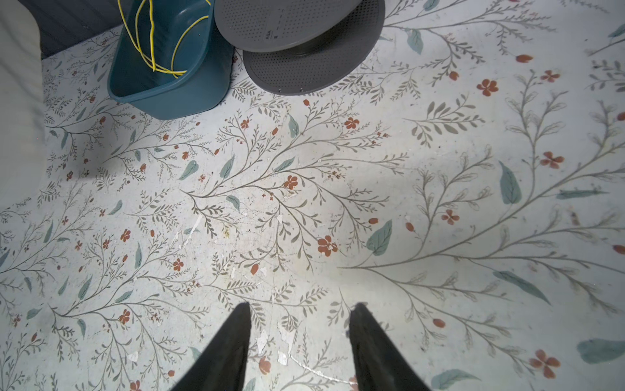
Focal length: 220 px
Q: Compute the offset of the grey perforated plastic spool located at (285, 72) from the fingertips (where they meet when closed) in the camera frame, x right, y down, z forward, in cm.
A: (-2.0, -19.7, 19.5)
